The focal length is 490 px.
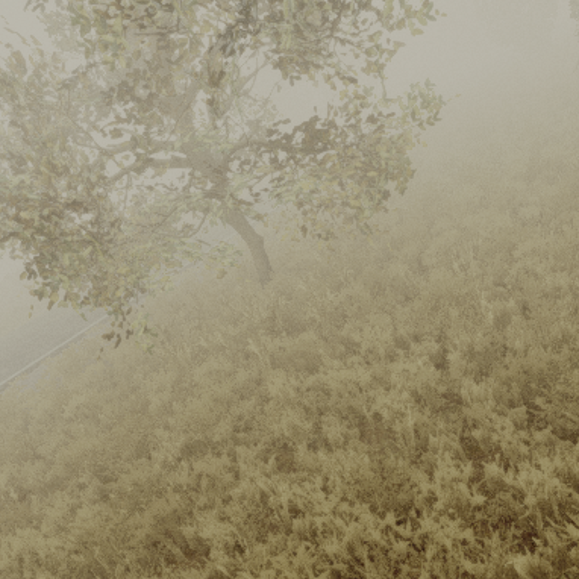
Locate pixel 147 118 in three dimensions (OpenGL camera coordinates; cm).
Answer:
(-219, 256, -778)

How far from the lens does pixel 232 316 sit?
958cm

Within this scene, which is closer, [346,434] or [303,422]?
[346,434]

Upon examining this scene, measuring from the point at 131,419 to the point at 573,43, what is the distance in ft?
112

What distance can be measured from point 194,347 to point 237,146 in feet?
12.9

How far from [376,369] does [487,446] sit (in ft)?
5.46

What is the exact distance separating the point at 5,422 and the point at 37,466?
117 inches

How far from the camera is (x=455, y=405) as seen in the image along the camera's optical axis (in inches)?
209

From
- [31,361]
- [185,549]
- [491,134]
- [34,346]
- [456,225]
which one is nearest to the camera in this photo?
[185,549]

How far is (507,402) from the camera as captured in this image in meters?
4.79

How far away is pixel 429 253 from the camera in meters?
8.72

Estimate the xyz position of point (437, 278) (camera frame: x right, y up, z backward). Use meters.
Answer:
(2.21, 0.12, -7.47)

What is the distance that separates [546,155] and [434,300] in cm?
671

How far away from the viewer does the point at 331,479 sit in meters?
4.36

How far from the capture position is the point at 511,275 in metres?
7.07

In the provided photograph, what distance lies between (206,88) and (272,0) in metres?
1.72

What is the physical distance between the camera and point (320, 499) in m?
4.13

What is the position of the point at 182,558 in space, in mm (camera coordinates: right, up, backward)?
(-1078, -2720, -4544)

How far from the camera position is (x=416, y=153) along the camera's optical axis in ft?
63.7

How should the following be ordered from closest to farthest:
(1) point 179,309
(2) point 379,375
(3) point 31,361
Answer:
1. (2) point 379,375
2. (1) point 179,309
3. (3) point 31,361

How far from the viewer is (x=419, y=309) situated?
22.4ft

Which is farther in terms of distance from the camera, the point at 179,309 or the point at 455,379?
the point at 179,309

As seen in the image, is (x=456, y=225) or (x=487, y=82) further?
(x=487, y=82)
